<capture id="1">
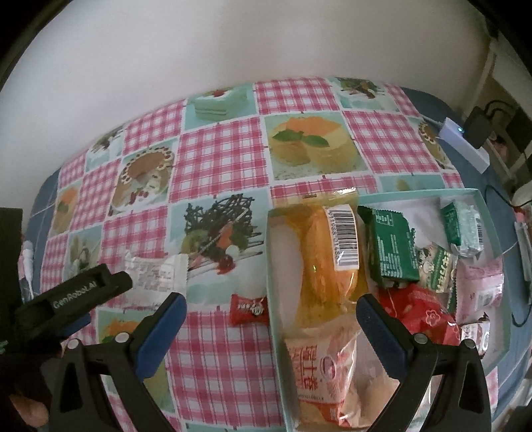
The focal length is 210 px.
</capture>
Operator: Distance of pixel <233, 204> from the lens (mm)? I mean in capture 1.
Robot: about 216mm
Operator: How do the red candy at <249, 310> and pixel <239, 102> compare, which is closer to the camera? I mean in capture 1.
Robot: the red candy at <249, 310>
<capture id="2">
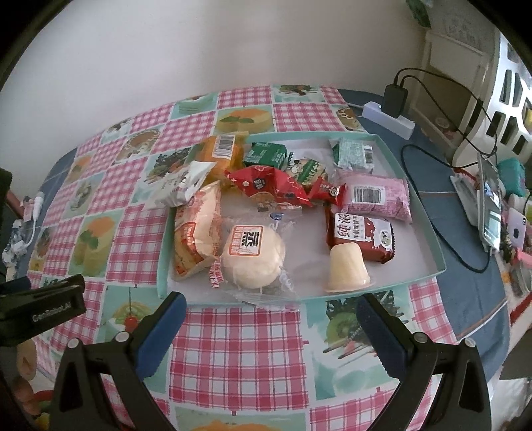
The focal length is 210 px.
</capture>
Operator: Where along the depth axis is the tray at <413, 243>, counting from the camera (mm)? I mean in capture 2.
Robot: about 201mm
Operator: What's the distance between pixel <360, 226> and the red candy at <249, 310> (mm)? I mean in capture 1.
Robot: about 126mm
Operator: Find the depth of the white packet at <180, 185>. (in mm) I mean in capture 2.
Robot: about 182mm
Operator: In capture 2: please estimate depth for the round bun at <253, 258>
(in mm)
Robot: about 154mm
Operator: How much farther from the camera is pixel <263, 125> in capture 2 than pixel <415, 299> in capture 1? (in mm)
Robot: 227mm
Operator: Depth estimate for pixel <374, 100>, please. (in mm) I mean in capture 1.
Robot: about 259mm
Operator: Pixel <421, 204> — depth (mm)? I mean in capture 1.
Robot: about 188mm
